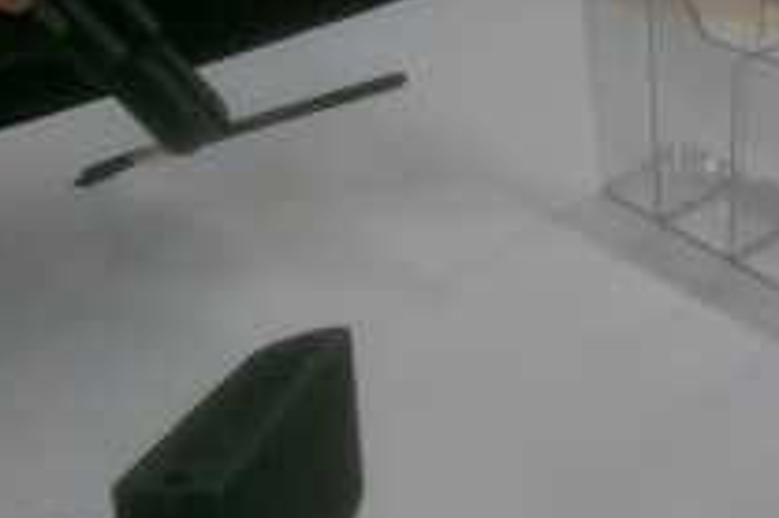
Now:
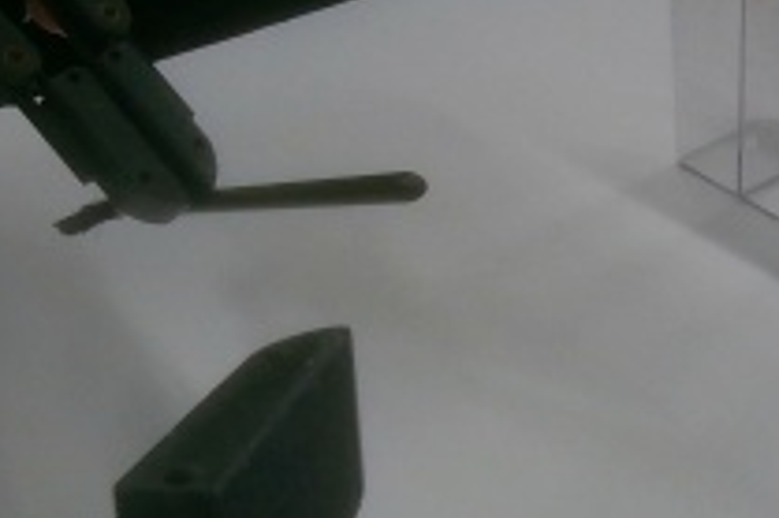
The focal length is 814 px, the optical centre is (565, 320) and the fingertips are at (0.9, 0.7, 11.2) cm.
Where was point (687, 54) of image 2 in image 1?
[603, 87]
